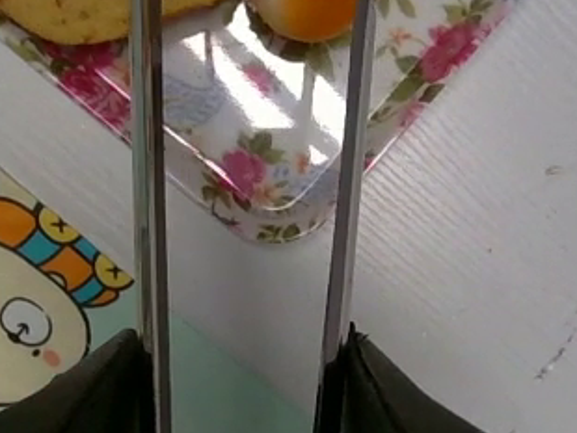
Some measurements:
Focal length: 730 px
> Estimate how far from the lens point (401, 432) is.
It's 9.0 centimetres away.
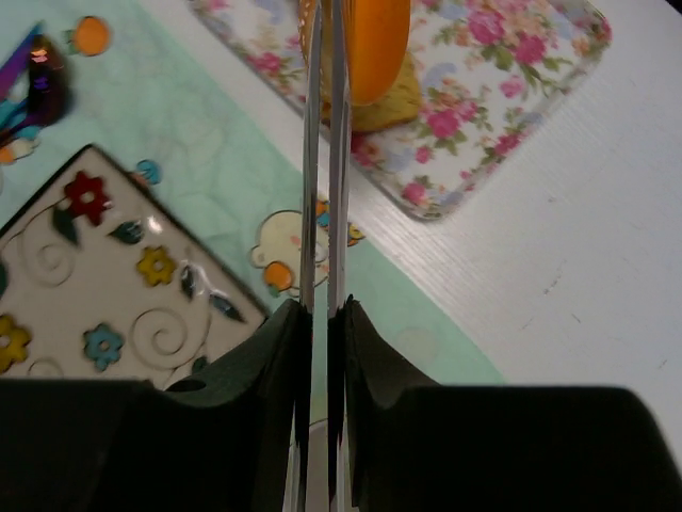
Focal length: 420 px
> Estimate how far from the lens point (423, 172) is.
It's 33.7 centimetres away.
